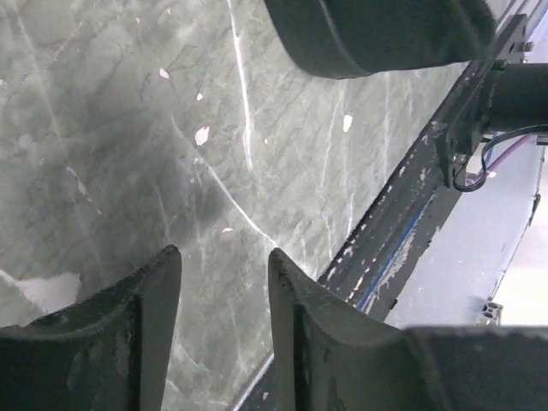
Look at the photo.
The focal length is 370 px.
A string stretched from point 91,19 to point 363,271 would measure 9.6 inches.
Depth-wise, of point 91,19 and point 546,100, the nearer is point 91,19.
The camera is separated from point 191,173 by 5.9 inches.
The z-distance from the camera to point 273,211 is 7.6 inches.
